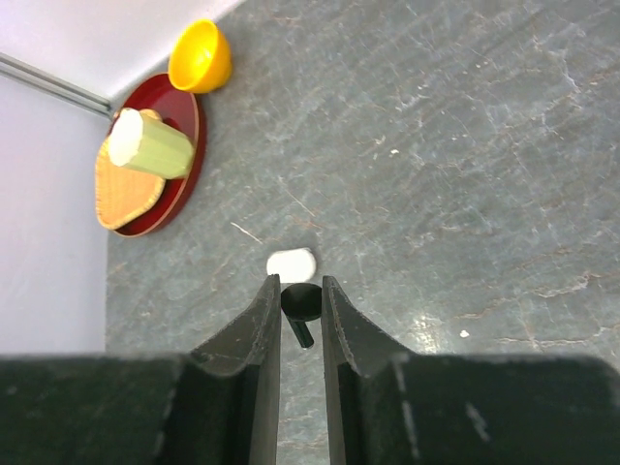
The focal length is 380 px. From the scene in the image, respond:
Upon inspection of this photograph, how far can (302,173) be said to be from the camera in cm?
49.0

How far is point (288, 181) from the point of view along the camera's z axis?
50.2cm

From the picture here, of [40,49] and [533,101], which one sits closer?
[533,101]

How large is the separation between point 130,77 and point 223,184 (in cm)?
43.8

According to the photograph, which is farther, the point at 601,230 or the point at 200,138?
the point at 200,138

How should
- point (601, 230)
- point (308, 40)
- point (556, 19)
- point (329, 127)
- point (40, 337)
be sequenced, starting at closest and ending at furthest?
point (601, 230), point (556, 19), point (329, 127), point (308, 40), point (40, 337)

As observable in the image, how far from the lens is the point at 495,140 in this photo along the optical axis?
362mm

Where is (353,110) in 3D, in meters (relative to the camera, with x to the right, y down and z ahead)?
(0.055, -0.149, 0.461)

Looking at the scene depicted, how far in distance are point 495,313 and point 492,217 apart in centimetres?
8.8

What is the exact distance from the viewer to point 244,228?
535 millimetres

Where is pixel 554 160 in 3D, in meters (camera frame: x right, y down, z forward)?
(0.218, -0.064, 0.331)

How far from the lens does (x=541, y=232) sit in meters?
0.329

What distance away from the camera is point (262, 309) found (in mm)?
108

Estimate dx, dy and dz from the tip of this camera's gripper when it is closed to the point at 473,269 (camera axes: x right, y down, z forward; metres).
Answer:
(0.157, 0.014, 0.206)

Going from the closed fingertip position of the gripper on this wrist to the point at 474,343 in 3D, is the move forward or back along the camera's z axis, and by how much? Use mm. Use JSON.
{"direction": "forward", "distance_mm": 196}

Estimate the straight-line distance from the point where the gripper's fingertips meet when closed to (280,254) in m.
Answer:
0.315

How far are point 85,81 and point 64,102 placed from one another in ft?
0.210

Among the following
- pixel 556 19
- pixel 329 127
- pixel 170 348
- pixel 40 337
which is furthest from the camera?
pixel 40 337

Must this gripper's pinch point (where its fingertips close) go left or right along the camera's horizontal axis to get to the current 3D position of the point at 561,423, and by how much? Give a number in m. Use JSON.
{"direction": "right", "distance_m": 0.023}

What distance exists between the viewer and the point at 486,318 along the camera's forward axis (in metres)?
0.343

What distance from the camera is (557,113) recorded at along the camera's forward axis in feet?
1.100

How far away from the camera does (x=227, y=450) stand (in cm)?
5.3

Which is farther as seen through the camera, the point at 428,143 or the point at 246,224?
the point at 246,224

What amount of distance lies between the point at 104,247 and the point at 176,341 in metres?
0.341

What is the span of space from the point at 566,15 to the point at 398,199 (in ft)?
0.735

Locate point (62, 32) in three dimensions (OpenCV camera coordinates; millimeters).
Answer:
(-451, -369, 688)

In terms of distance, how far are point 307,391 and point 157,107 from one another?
572 mm
